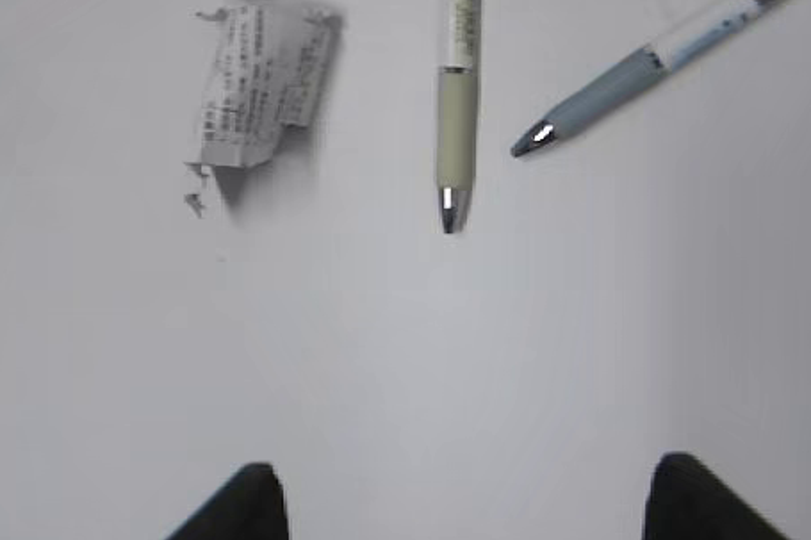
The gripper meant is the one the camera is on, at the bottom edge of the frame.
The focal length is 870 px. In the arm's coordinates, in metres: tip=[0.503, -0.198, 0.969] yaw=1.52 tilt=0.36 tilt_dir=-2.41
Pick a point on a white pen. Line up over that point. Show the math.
White pen: pixel (458, 82)
Going straight down, the gripper lands at: (592, 326)
Gap right in the picture ~ -0.044 m
Gap up in the picture ~ 0.079 m
Picture right, in the arm's axes = (cos(yaw), sin(yaw)) = (cos(1.52), sin(1.52)) = (0.051, 0.999)
Picture up, in the arm's axes = (-sin(yaw), cos(yaw)) = (-0.999, 0.051)
Move = gap right * picture right + gap up * picture up = -0.044 * (0.051, 0.999) + 0.079 * (-0.999, 0.051) = (-0.081, -0.040) m
Target = tip + move = (0.503, -0.198) + (-0.081, -0.040) = (0.422, -0.238) m
Distance to move = sqrt((-0.081)**2 + (-0.040)**2) = 0.090 m
Lined up to begin with (within 0.02 m)? 0.090 >= 0.02, so no
